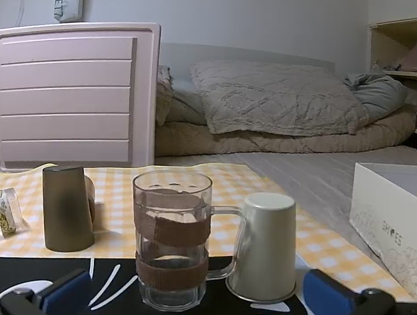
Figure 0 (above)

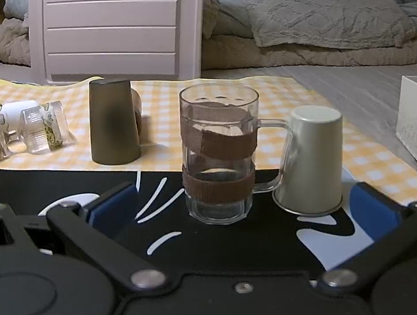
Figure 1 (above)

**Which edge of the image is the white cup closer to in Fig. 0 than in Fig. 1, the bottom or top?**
Bottom.

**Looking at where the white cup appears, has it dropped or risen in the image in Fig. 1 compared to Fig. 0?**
Risen.

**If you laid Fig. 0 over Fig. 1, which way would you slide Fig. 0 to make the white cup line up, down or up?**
Up.

